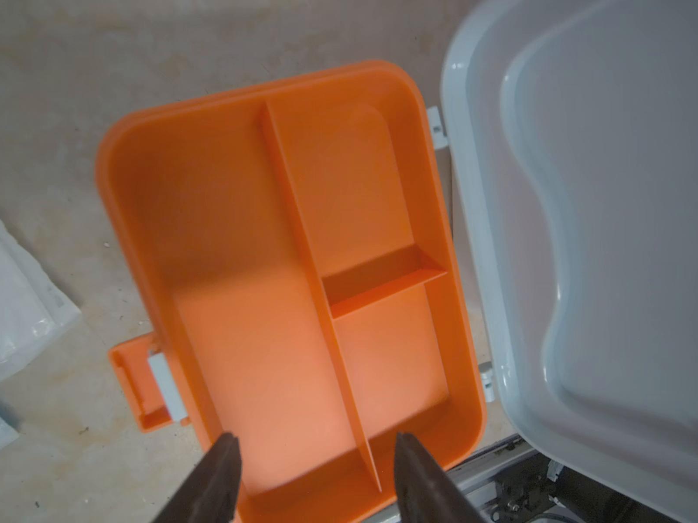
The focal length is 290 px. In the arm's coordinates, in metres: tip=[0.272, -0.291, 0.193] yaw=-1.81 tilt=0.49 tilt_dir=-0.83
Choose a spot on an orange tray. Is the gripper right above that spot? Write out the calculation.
Orange tray: at (270, 191)
Where the gripper would land: (272, 366)
Offset right in the image: about -0.001 m
Offset up in the image: about 0.087 m
Image right, in the arm's axes = (cos(yaw), sin(yaw)) = (cos(-1.81), sin(-1.81)) = (-0.237, -0.972)
Image up, in the arm's axes = (-sin(yaw), cos(yaw)) = (0.972, -0.237)
Move = offset right * image right + offset up * image up = -0.001 * (-0.237, -0.972) + 0.087 * (0.972, -0.237) = (0.085, -0.020) m
New position = tip + move = (0.272, -0.291) + (0.085, -0.020) = (0.357, -0.311) m
Distance to move = sqrt(0.085^2 + (-0.020)^2) = 0.087 m
Lined up (within 0.02 m)? 0.087 >= 0.02, so no
